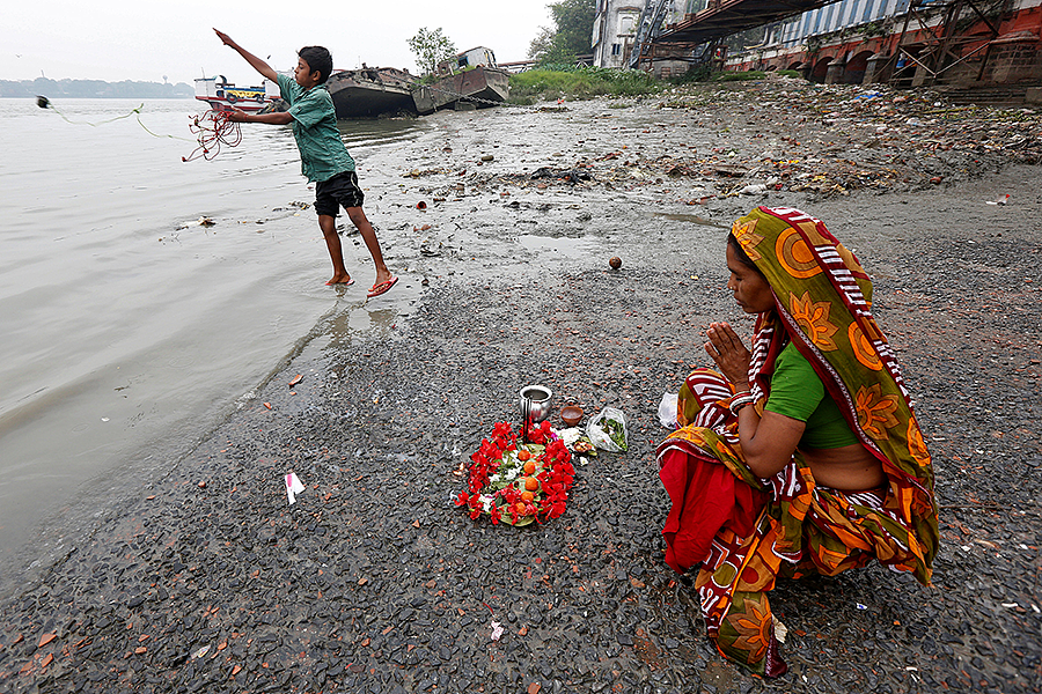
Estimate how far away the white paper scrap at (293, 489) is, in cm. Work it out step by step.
Opposite edges: (288, 473), (294, 503)
Actual size ≈ 13.9 cm
Size in pixels = √((294 − 288)² + (503 − 473)²) = 31 px
Focal length ≈ 490 px
Depth = focal length × actual size ÷ size in pixels = 490 × 13.9 ÷ 31 = 219.7 cm
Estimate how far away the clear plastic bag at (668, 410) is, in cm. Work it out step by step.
Opposite edges: (668, 392), (666, 427)
Actual size ≈ 18.8 cm
Size in pixels = √((668 − 666)² + (427 − 392)²) = 35 px
Depth = focal length × actual size ÷ size in pixels = 490 × 18.8 ÷ 35 = 263.2 cm
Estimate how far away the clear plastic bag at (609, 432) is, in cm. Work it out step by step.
Opposite edges: (608, 406), (608, 451)
Actual size ≈ 22.8 cm
Size in pixels = 451 − 406 = 45 px
Depth = focal length × actual size ÷ size in pixels = 490 × 22.8 ÷ 45 = 248.3 cm
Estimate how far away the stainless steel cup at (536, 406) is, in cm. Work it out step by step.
Opposite edges: (536, 385), (536, 422)
Actual size ≈ 19.8 cm
Size in pixels = 422 − 385 = 37 px
Depth = focal length × actual size ÷ size in pixels = 490 × 19.8 ÷ 37 = 262.2 cm
